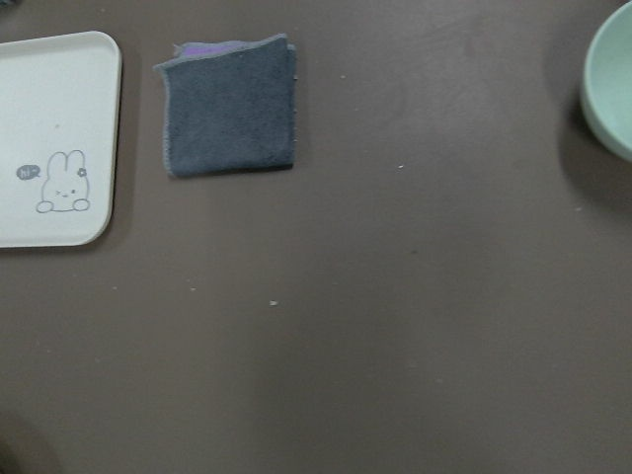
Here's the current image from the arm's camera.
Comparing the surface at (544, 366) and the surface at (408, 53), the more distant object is the surface at (408, 53).
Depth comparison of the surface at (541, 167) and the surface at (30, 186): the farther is the surface at (30, 186).
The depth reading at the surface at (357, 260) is 0.393 meters.
